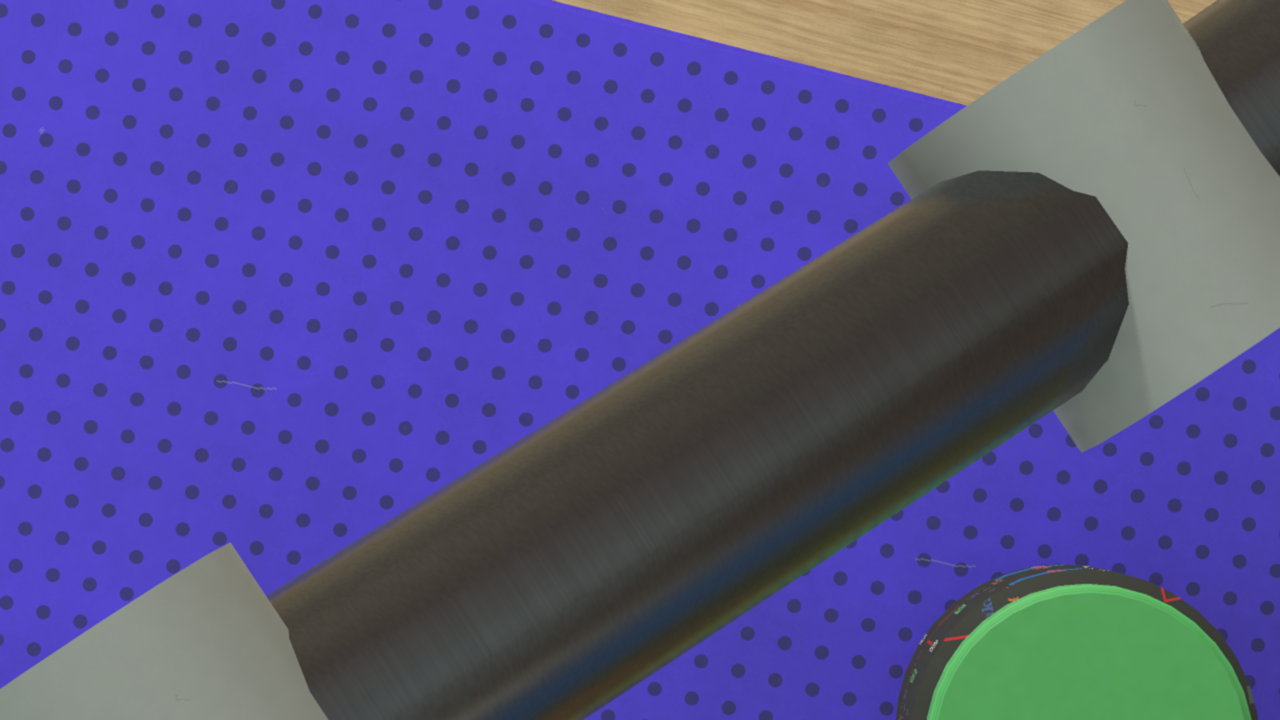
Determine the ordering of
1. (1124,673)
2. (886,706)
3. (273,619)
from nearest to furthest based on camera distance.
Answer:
(273,619) < (1124,673) < (886,706)

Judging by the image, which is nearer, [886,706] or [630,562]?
[630,562]

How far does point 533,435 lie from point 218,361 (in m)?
0.45

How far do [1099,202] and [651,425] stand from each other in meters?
0.12

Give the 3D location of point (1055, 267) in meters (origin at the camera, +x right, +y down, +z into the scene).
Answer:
(0.081, -0.018, 1.041)

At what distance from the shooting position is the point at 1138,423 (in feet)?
4.73

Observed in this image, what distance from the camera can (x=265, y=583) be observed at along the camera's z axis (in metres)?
1.44

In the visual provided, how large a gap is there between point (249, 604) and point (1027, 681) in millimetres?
430

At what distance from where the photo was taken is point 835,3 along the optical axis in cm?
239.4

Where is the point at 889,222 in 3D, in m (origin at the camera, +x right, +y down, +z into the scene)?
(0.049, -0.027, 1.047)

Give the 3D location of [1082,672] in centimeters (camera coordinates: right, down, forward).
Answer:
(11.1, 7.8, 133.3)

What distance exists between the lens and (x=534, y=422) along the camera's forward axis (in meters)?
1.44

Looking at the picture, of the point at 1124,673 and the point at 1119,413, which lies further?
the point at 1124,673

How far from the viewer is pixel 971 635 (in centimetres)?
133.8

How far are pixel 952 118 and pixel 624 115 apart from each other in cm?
39.4

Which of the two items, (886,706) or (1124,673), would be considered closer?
(1124,673)

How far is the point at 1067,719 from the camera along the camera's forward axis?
1333mm

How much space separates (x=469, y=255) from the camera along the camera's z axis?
56.87 inches

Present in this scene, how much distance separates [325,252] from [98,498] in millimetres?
91

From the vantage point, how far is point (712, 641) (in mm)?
1442

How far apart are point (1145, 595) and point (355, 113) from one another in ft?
0.87

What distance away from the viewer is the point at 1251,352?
1443 millimetres

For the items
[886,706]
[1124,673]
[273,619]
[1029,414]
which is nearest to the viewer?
[273,619]
